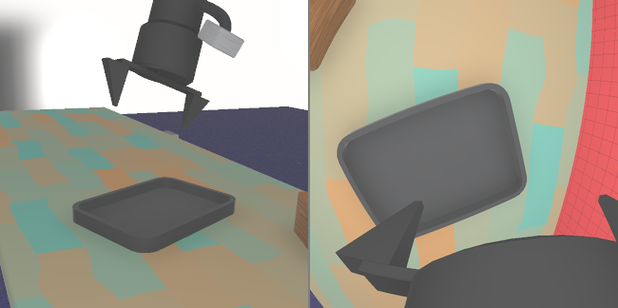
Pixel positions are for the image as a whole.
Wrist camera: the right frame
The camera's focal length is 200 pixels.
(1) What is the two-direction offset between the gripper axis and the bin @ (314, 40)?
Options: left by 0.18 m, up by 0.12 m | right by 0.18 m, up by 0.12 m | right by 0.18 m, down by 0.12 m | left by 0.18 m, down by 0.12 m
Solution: left by 0.18 m, up by 0.12 m
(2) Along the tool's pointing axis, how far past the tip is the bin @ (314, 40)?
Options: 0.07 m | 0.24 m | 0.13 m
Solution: 0.07 m
